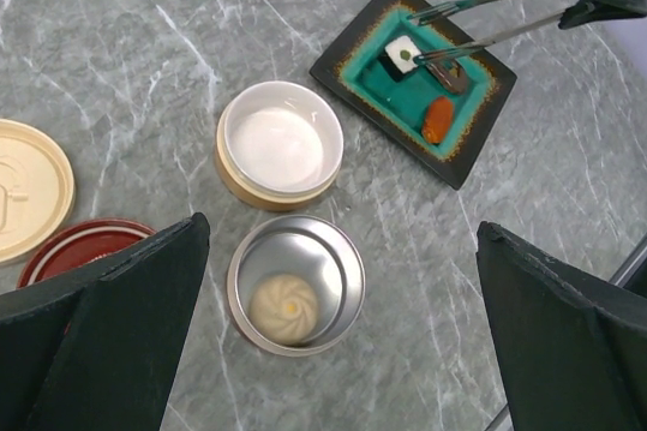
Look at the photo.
> how far to the pale round bun from the fingertips
Round it.
Roughly 25 centimetres.
> Advance the TCP 20 centimetres along its approach direction: would it remain short of the red lid at pixel (90,240)? Yes or no?
no
> Report fingertip-to-cream lid at pixel (27,189) range. Round it.
Close to 34 centimetres.
> How far must the fingertips go to be at the teal tray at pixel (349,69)? Round it.
I estimate 40 centimetres.
